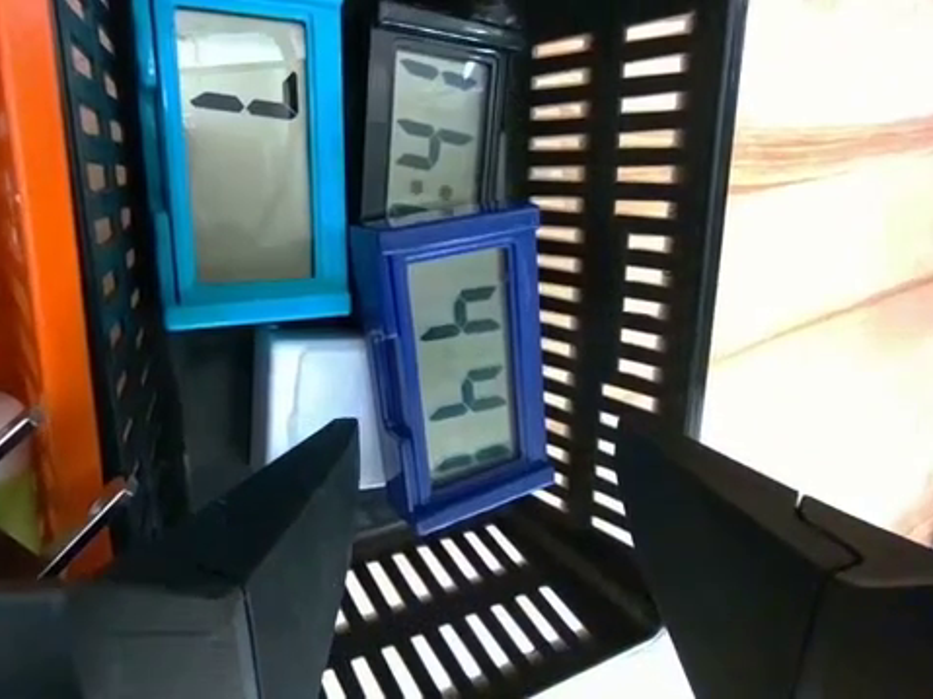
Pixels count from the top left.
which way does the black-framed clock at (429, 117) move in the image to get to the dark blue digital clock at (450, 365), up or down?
down
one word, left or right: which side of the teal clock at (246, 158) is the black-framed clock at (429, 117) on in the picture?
right
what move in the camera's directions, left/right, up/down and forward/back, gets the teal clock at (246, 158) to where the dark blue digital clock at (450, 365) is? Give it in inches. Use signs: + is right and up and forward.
(1.5, -1.5, 0.6)
